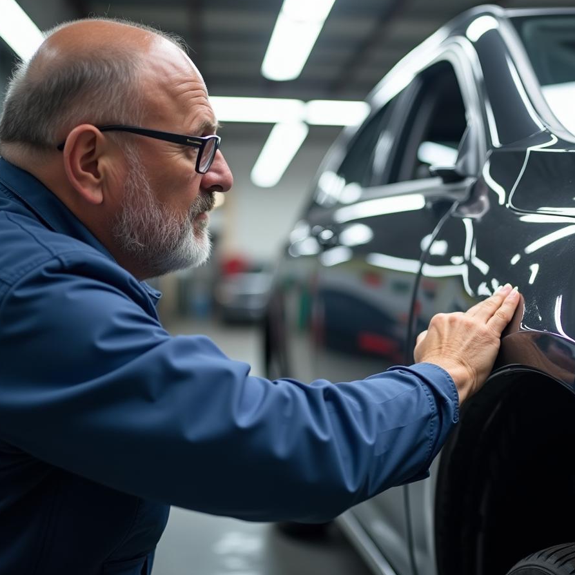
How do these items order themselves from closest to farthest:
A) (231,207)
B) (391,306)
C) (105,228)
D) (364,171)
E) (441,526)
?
(105,228)
(441,526)
(391,306)
(364,171)
(231,207)

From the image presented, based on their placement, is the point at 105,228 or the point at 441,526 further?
the point at 441,526

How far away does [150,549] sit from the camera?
3.96 feet

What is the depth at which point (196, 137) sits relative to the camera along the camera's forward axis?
1161mm

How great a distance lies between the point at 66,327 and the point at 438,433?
0.52m

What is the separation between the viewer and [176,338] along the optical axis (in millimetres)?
922

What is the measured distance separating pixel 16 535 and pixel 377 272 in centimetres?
104

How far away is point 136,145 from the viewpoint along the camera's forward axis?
1.11 metres

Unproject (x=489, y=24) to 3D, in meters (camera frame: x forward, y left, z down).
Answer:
(1.68, -0.47, -0.61)

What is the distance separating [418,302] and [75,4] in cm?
749

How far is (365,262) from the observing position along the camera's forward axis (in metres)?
1.89

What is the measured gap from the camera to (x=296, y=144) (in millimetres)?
13610

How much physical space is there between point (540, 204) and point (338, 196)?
1.65 m

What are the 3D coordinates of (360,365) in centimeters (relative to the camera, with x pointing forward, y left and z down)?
(183, -18, 20)

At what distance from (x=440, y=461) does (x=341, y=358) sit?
0.75m

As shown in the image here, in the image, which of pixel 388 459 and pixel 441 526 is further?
pixel 441 526

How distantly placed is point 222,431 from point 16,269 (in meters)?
0.31

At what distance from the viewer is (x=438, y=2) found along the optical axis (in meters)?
7.93

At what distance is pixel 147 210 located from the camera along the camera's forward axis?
115cm

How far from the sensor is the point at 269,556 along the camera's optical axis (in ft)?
8.71

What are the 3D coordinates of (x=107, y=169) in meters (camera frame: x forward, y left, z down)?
(1.10, 0.27, -0.17)

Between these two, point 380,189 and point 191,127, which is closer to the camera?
point 191,127

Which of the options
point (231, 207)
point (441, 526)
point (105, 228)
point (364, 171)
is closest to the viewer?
point (105, 228)
